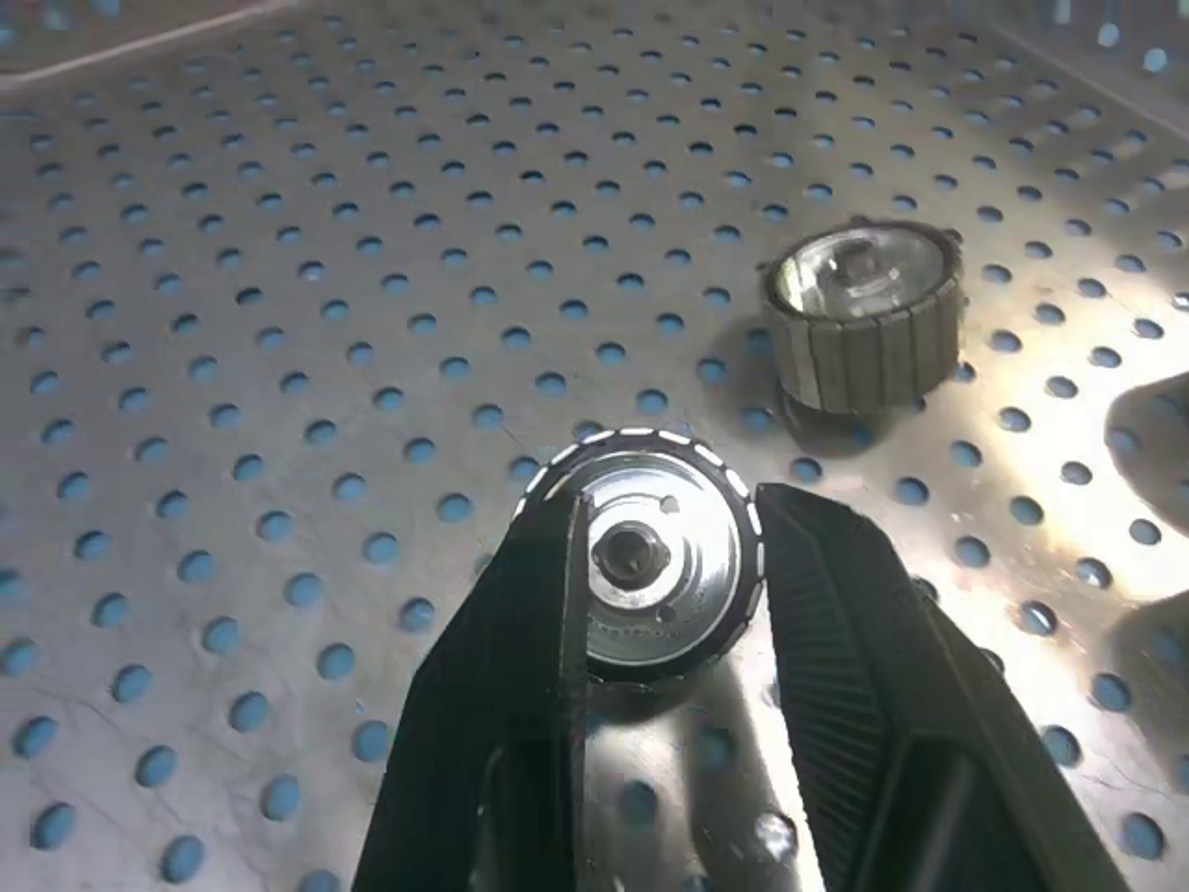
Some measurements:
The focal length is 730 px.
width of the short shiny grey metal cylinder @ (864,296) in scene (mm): 36
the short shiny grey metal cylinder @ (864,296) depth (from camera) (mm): 146
